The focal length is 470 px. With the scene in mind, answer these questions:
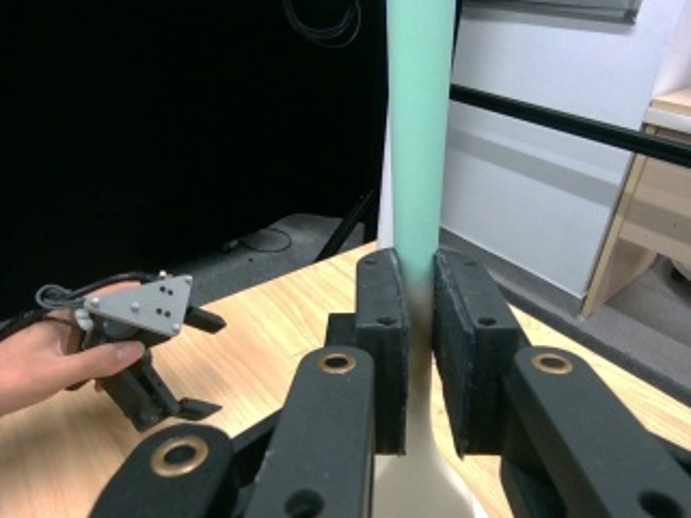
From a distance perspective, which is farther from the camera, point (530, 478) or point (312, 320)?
point (312, 320)

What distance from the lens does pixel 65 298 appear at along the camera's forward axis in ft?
1.252

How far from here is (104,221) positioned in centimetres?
148.8

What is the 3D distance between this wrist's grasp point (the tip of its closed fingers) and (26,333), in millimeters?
384

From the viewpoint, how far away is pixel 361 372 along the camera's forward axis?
6.7 centimetres

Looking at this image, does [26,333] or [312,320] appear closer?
[26,333]

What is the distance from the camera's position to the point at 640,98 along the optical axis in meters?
1.194

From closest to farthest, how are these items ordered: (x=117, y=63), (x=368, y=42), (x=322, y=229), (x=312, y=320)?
(x=312, y=320) → (x=117, y=63) → (x=368, y=42) → (x=322, y=229)

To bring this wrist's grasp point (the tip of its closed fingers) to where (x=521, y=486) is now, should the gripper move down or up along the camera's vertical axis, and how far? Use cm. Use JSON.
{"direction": "down", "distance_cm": 2.8}

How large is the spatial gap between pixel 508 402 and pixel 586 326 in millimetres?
1652

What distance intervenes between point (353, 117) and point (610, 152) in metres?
0.988

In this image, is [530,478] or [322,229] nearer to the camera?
[530,478]

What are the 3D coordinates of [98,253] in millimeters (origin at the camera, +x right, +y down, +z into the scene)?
(-774, -17, 1523)

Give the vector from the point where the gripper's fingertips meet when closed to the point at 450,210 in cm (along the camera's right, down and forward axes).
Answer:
(42.0, -20.7, 181.2)

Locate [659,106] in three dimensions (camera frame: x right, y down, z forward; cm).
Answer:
(82.5, -40.0, 117.3)

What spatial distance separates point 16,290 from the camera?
1421 mm

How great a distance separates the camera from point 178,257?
1748mm

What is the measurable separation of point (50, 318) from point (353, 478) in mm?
412

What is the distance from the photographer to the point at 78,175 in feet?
4.534

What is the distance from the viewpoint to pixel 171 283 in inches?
15.50

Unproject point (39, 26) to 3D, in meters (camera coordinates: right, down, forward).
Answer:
(-0.736, -0.562, 1.175)

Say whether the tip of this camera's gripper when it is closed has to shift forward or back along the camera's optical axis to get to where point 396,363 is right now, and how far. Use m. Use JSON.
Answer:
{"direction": "back", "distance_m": 0.035}

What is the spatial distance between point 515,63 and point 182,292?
1.416 meters

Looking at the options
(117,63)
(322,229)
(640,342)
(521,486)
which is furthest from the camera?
(322,229)

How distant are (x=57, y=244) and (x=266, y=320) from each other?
1.129 metres

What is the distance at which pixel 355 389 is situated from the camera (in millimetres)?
64

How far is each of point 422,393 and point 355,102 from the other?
1.891m
